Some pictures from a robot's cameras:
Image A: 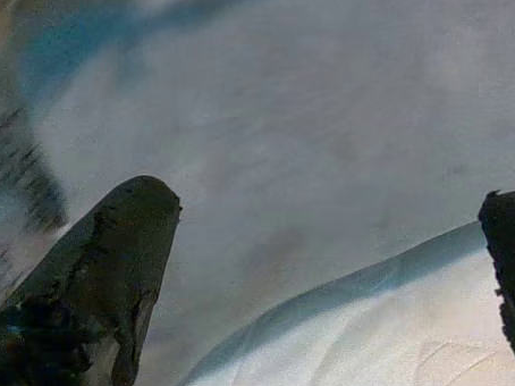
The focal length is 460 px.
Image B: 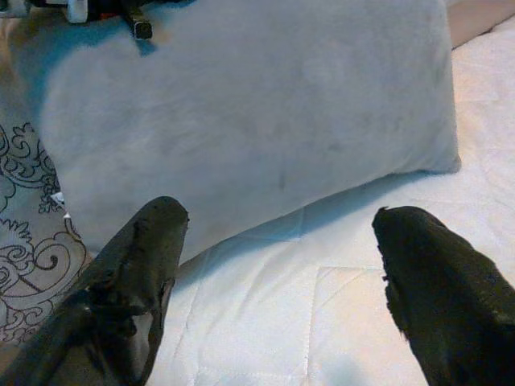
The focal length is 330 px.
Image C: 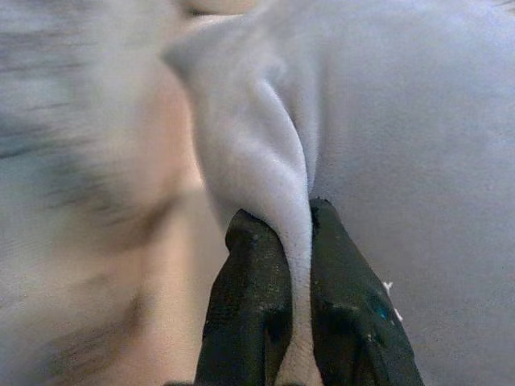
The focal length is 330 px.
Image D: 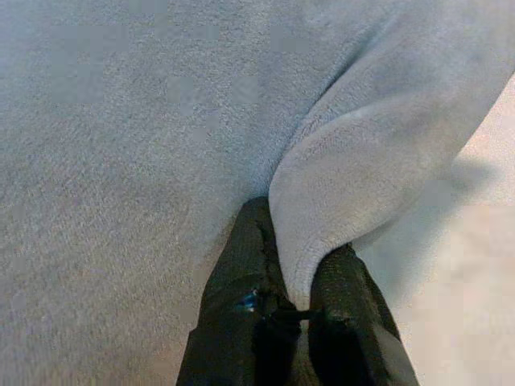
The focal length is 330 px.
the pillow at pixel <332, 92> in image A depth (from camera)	24.1 centimetres
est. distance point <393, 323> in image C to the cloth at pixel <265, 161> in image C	4.8 centimetres
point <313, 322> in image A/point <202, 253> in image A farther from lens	point <313, 322> in image A
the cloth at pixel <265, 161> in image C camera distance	8.7 centimetres
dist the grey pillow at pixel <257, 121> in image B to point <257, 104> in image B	1.3 centimetres
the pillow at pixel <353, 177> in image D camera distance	7.8 centimetres
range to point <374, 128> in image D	8.6 centimetres
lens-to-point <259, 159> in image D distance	9.4 centimetres
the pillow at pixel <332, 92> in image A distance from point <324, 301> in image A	15.1 centimetres
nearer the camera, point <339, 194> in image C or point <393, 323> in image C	point <393, 323> in image C
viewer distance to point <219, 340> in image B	27.0 centimetres
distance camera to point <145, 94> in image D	8.5 centimetres
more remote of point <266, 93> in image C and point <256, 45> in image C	point <256, 45> in image C
